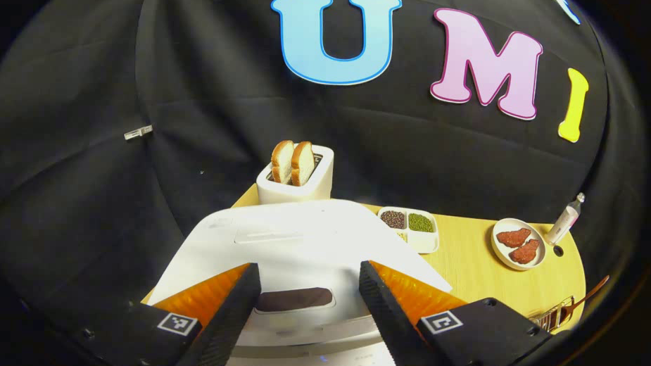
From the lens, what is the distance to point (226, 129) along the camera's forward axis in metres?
0.62

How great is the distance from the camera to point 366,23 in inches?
15.77

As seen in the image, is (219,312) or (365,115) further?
(365,115)

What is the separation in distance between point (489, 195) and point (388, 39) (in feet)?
1.91

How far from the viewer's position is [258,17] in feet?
1.36

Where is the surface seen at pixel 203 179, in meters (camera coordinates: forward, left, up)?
(0.727, 0.440, 0.009)

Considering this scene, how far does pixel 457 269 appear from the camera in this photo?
16.39 inches

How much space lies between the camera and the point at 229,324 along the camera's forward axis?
0.279ft

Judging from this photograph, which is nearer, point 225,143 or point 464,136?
point 464,136

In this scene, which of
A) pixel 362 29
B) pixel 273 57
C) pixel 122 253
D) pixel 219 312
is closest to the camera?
pixel 219 312

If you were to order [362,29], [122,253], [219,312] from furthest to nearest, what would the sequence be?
1. [122,253]
2. [362,29]
3. [219,312]

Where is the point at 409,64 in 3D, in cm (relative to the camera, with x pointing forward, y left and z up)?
(44.2, -21.0, 31.5)

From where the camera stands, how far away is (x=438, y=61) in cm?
41.9

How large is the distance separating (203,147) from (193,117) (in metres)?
0.12

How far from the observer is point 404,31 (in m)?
0.40

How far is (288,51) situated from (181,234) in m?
0.92

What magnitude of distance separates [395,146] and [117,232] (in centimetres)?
97.6

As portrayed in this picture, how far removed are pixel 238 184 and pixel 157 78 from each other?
508 millimetres

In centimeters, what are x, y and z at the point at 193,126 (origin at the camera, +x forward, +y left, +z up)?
(61.0, 41.9, 20.4)

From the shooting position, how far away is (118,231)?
531mm

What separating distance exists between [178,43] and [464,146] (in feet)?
2.95

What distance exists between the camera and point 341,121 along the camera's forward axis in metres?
0.56

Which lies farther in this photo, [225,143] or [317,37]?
[225,143]
